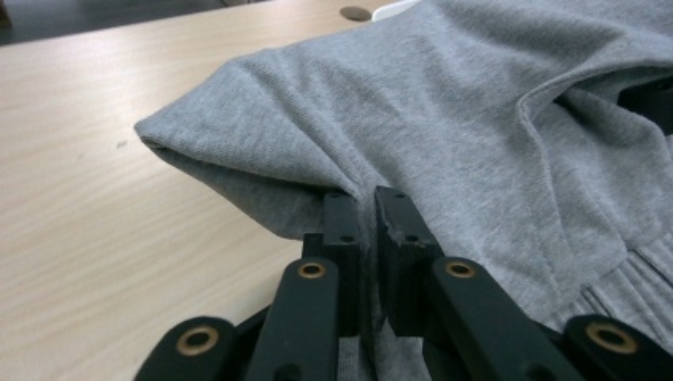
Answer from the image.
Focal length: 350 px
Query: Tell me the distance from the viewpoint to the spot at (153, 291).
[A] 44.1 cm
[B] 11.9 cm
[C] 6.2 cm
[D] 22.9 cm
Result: [D] 22.9 cm
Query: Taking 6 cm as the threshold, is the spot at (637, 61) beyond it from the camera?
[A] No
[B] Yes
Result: [B] Yes
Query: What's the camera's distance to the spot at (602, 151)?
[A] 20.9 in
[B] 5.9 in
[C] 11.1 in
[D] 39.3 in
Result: [B] 5.9 in
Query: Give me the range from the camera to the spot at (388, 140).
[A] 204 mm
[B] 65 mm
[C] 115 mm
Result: [C] 115 mm
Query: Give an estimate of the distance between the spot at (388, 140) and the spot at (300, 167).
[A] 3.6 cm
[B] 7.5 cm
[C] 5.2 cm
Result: [A] 3.6 cm
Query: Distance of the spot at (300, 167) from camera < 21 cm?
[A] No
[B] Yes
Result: [B] Yes
